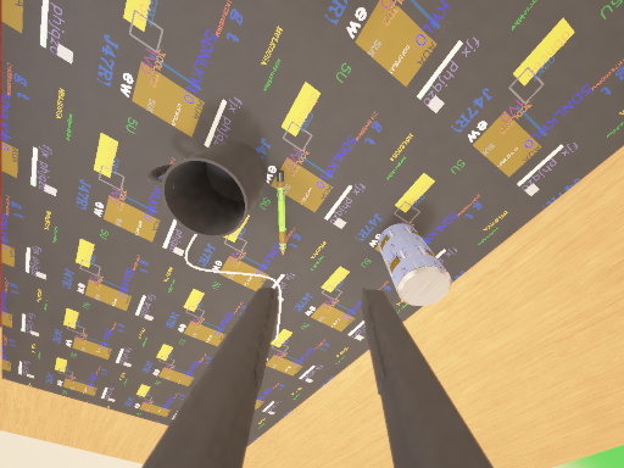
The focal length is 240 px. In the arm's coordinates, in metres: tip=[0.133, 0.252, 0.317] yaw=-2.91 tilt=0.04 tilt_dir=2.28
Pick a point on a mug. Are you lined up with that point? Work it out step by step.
Mug: pixel (212, 189)
Spot straight below the gripper: (318, 146)
Gap right in the picture: about -0.157 m
Gap up in the picture: about -0.059 m
Picture right, in the arm's axes = (cos(yaw), sin(yaw)) = (cos(-2.91), sin(-2.91)) = (-0.973, -0.230)
Picture up, in the arm's axes = (-sin(yaw), cos(yaw)) = (0.230, -0.973)
Move = gap right * picture right + gap up * picture up = -0.157 * (-0.973, -0.230) + (-0.059) * (0.230, -0.973) = (0.139, 0.094) m
Goal = tip + move = (0.133, 0.252) + (0.139, 0.094) = (0.272, 0.346) m
Distance to move = sqrt(0.139^2 + 0.094^2) = 0.168 m
Lined up (within 0.02 m)? 0.168 >= 0.02, so no
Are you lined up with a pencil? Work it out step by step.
Pencil: pixel (282, 210)
Spot straight below the gripper: (318, 146)
Gap right in the picture: about -0.055 m
Gap up in the picture: about -0.092 m
Picture right, in the arm's axes = (cos(yaw), sin(yaw)) = (cos(-2.91), sin(-2.91)) = (-0.973, -0.230)
Picture up, in the arm's axes = (-sin(yaw), cos(yaw)) = (0.230, -0.973)
Move = gap right * picture right + gap up * picture up = -0.055 * (-0.973, -0.230) + (-0.092) * (0.230, -0.973) = (0.032, 0.102) m
Goal = tip + move = (0.133, 0.252) + (0.032, 0.102) = (0.165, 0.354) m
Distance to move = sqrt(0.032^2 + 0.102^2) = 0.107 m
Lined up (within 0.02 m)? 0.107 >= 0.02, so no
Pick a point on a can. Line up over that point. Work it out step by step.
Can: pixel (413, 266)
Spot straight below the gripper: (318, 146)
Gap right in the picture: about 0.119 m
Gap up in the picture: about -0.123 m
Picture right, in the arm's axes = (cos(yaw), sin(yaw)) = (cos(-2.91), sin(-2.91)) = (-0.973, -0.230)
Picture up, in the arm's axes = (-sin(yaw), cos(yaw)) = (0.230, -0.973)
Move = gap right * picture right + gap up * picture up = 0.119 * (-0.973, -0.230) + (-0.123) * (0.230, -0.973) = (-0.144, 0.092) m
Goal = tip + move = (0.133, 0.252) + (-0.144, 0.092) = (-0.011, 0.344) m
Distance to move = sqrt((-0.144)^2 + 0.092^2) = 0.171 m
Lined up before the move (within 0.02 m)? 0.171 >= 0.02, so no
